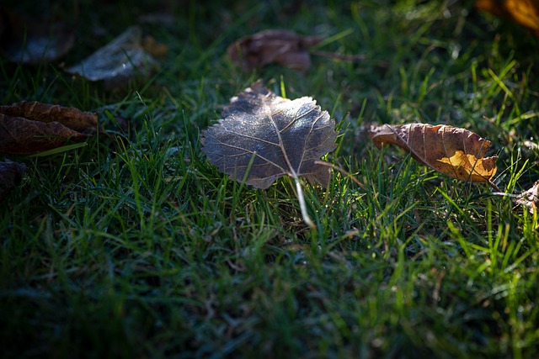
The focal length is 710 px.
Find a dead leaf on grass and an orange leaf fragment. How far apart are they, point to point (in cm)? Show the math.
Dead leaf on grass: pixel (270, 140), depth ~ 33.4 cm
Orange leaf fragment: pixel (440, 149), depth ~ 33.8 cm
Difference in the image plane ~ 8.1 cm
Depth difference = 33.8 - 33.4 = 0.4 cm
Distance = sqrt(difference in the image plane**2 + depth difference**2) = sqrt(8.1**2 + 0.4**2) = 8.1 cm
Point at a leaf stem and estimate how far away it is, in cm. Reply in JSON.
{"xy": [303, 204], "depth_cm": 29.5}
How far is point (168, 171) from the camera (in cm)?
34.6
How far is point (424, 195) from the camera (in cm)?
33.7
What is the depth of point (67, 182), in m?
0.345
